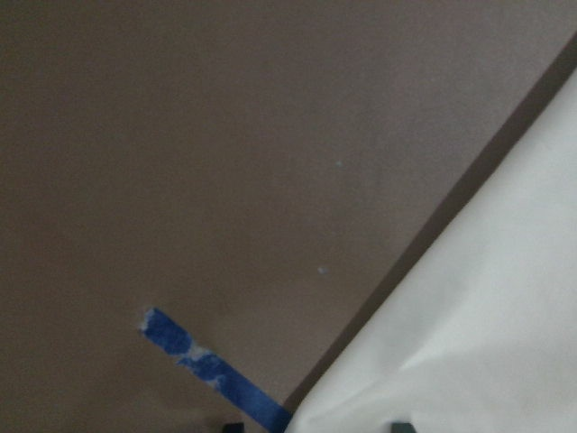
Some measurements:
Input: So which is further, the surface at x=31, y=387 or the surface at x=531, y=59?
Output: surface at x=531, y=59
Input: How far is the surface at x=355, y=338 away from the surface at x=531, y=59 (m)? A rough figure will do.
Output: 0.13
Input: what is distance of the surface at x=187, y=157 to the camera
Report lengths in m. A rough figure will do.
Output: 0.14
